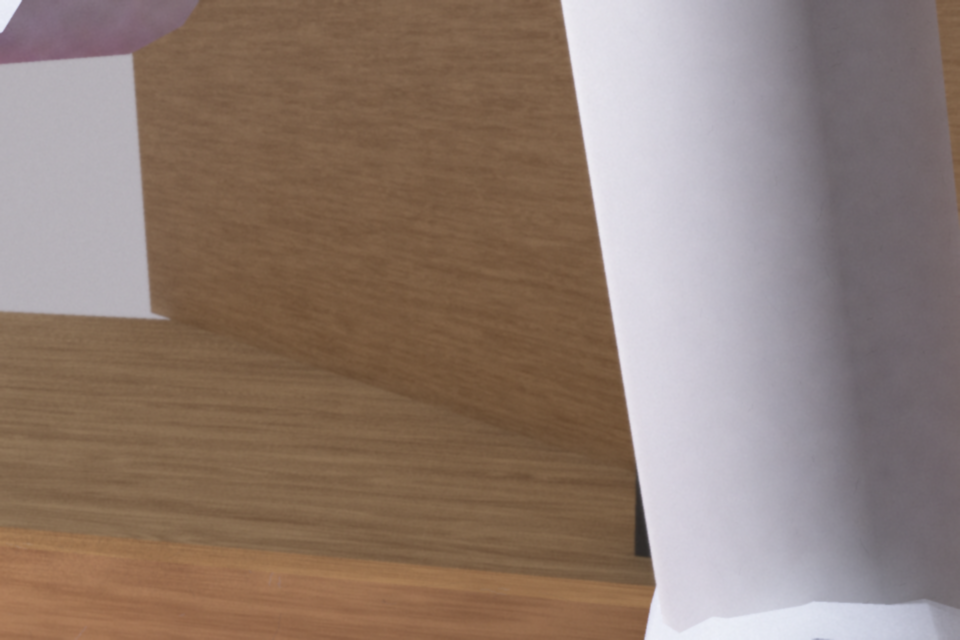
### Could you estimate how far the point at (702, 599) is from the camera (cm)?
Approximately 28.9 centimeters.

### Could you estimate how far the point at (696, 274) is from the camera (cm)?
Approximately 26.5 centimeters.

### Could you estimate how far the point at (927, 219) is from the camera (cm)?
Approximately 26.3 centimeters.

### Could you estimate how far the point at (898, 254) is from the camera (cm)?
Approximately 26.0 centimeters.

